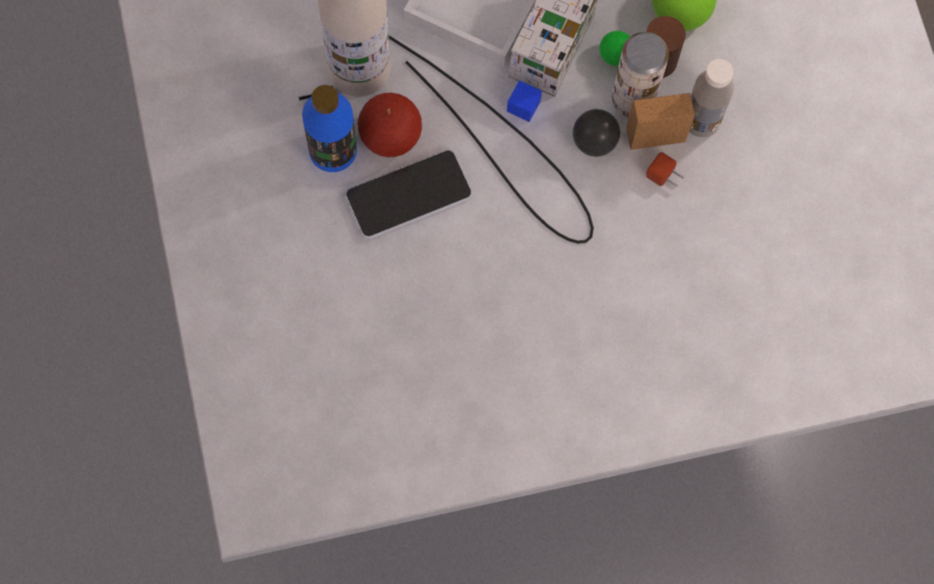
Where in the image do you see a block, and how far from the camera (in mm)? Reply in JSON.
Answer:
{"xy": [524, 101], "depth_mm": 2069}

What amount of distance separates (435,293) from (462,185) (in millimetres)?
136

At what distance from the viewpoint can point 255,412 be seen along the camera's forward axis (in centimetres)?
198.1

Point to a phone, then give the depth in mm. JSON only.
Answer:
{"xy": [408, 194], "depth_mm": 2055}

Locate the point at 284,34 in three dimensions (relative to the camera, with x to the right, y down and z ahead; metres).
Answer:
(-0.224, -0.315, 2.124)

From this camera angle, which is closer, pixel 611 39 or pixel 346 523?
pixel 346 523

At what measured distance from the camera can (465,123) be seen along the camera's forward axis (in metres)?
2.089

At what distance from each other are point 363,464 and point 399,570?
0.884 m

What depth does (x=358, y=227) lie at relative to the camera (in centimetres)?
204.3

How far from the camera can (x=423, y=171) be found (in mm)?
2064

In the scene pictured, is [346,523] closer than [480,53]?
Yes

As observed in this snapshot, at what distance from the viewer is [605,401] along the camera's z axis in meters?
1.991

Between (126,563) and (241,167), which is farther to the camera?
(126,563)

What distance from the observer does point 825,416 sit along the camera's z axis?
1990mm

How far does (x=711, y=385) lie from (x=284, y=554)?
1050 millimetres

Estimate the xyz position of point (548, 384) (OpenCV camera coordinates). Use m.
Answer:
(0.094, 0.106, 1.996)

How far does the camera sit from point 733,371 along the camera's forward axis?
200.4 centimetres

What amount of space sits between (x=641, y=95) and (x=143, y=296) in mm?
1206

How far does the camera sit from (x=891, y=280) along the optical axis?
6.695ft
